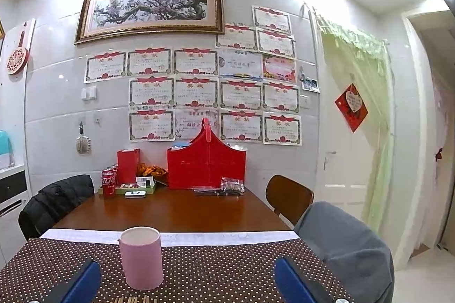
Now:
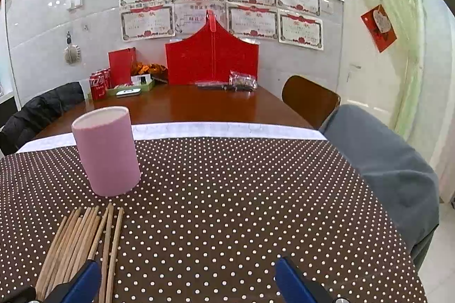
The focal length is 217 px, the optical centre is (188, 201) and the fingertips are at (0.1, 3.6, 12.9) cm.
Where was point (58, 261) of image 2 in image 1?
out of view
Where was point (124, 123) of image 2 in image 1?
[158, 243]
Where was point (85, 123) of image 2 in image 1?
[130, 239]
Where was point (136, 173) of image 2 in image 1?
[161, 275]
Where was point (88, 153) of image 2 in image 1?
[131, 260]
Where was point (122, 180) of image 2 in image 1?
[151, 280]
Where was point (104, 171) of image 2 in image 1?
[141, 274]
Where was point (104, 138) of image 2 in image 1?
[144, 253]
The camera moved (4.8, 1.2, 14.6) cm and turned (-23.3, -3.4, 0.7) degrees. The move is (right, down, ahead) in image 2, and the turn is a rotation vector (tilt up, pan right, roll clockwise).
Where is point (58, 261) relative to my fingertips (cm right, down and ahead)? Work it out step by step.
Same point in image 1: out of view, so can't triangulate
Depth by eye ≈ 20.8 cm
Right of the camera ≈ -14.8 cm
Down from the camera ≈ 6.8 cm
Offset = (right, down, depth) − fingertips = (-14.8, 6.8, 20.8) − (0.1, 3.6, 12.9) = (-14.9, 3.2, 7.9) cm
Would the fingertips close on that exact spot? no
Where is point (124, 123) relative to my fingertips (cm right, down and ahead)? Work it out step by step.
Same point in image 1: (158, 243)
Lens distortion: too large to triangulate
Depth by eye ≈ 25.3 cm
Right of the camera ≈ -8.0 cm
Down from the camera ≈ -9.9 cm
Offset = (right, down, depth) − fingertips = (-8.0, -9.9, 25.3) − (0.1, 3.6, 12.9) = (-8.1, -13.5, 12.4) cm
Would the fingertips close on that exact spot? no
